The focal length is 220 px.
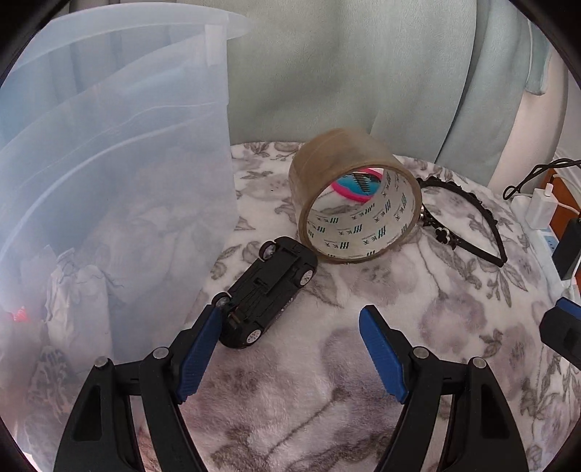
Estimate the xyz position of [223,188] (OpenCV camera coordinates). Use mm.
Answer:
(-48, -45, 154)

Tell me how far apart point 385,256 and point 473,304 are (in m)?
0.088

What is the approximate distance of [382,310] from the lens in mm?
134

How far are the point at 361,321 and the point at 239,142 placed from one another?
29.2cm

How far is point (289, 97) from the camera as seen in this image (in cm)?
23.3

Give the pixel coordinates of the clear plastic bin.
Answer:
(109,182)

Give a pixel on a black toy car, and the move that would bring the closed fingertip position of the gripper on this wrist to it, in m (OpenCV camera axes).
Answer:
[267, 291], offset (-0.012, -0.012, -0.008)

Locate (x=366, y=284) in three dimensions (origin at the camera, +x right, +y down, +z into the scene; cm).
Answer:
(5.4, 2.4, 14.9)

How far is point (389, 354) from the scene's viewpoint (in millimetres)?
74

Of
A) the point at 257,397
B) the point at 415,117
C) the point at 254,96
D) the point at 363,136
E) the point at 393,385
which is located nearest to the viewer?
the point at 393,385

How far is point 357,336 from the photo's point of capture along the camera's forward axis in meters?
0.124

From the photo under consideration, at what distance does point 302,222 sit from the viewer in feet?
0.426

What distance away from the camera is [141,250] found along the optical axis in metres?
0.085

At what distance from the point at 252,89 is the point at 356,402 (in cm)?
32.4

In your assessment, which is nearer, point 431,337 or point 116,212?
point 116,212

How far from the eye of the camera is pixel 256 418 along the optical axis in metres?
0.093

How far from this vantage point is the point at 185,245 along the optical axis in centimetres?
12.2

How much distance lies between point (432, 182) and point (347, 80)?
0.168 meters

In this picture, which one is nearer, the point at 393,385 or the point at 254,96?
the point at 393,385
